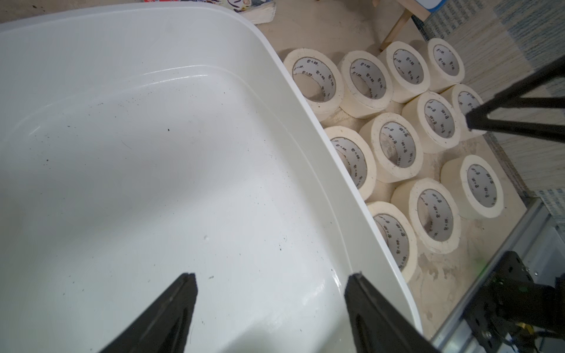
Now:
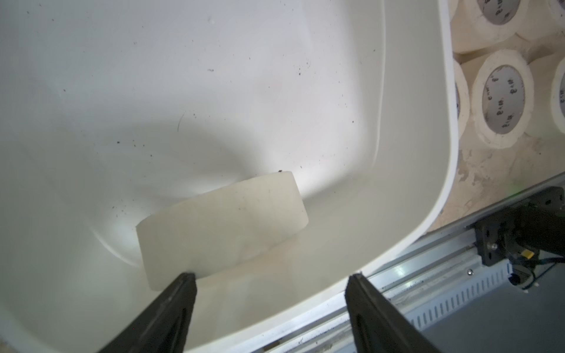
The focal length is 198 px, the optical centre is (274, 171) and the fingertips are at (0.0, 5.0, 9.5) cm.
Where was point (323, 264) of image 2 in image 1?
out of view
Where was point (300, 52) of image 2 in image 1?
[278, 233]
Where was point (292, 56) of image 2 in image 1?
[272, 238]
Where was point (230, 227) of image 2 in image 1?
out of view
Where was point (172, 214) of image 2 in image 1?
out of view
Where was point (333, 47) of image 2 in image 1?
[300, 219]
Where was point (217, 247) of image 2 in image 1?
out of view
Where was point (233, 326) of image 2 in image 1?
out of view
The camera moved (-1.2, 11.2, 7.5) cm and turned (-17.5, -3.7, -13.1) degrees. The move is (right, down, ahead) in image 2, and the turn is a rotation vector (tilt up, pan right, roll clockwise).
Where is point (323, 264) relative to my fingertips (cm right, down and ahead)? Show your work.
In image 1: out of view, so can't triangulate
Estimated depth ≈ 15.6 cm
Right of the camera ≈ 3.9 cm
Down from the camera ≈ 6.9 cm
Offset = (right, down, depth) − fingertips = (3.9, 6.9, 15.6) − (0.0, 5.0, 9.5) = (3.9, 1.9, 6.1) cm
Between the fingers? no
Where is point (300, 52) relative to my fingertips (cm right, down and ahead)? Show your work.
In image 1: (278, 233)
Lens distortion: small, but non-square pixels can throw off triangulation
Estimated depth ≈ 20.4 cm
Right of the camera ≈ 2.7 cm
Down from the camera ≈ -11.5 cm
Offset = (right, down, depth) − fingertips = (2.7, -11.5, 20.4) − (0.0, 5.0, 9.5) = (2.7, -16.5, 10.9) cm
Between the fingers? no
